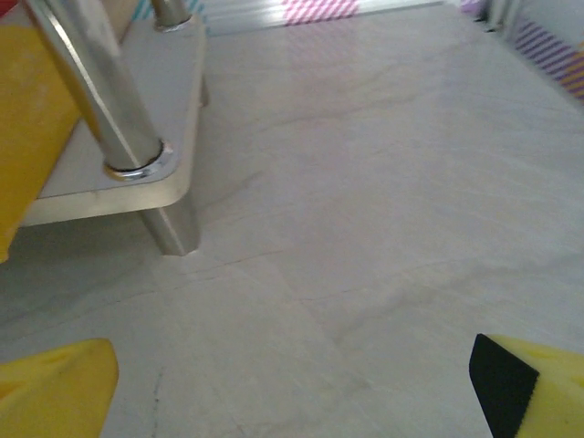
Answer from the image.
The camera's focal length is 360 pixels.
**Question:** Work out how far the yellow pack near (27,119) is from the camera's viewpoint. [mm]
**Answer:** About 156 millimeters.

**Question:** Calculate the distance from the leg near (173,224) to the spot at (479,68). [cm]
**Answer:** About 29.5 centimeters.

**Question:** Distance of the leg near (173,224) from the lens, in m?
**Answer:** About 0.189 meters.

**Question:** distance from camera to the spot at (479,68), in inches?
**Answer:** About 12.4 inches.

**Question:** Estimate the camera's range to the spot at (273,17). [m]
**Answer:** About 0.407 meters.

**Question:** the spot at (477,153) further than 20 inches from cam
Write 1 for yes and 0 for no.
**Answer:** 0

